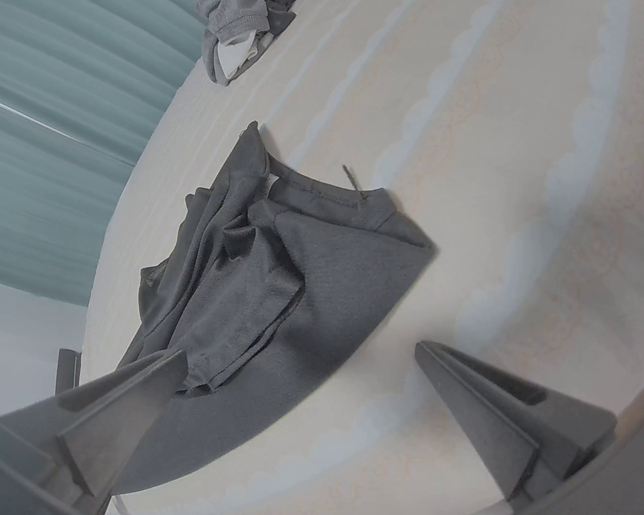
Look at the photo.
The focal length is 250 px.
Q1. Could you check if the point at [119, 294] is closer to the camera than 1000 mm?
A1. yes

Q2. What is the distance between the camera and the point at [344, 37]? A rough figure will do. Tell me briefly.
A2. About 178 mm.

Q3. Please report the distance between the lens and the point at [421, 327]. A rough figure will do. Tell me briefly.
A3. Approximately 98 mm.

